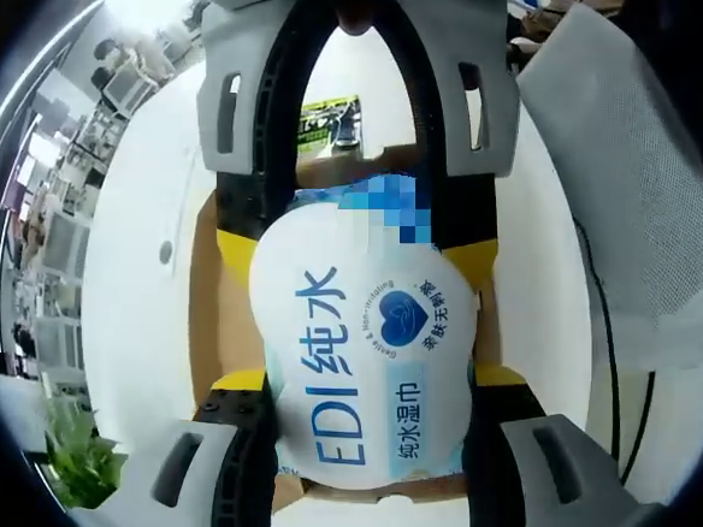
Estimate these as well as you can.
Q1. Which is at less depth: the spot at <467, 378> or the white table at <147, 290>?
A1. The spot at <467, 378> is nearer the lens.

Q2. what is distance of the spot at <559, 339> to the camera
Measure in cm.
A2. It's roughly 19.9 centimetres from the lens.

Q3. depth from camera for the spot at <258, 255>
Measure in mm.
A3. It's 82 millimetres away.

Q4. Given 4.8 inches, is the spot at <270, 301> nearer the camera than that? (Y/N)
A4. Y

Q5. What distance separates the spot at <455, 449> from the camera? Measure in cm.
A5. Maybe 6.5 centimetres.

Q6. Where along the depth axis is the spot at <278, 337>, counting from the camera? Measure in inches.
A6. 3.1 inches from the camera.

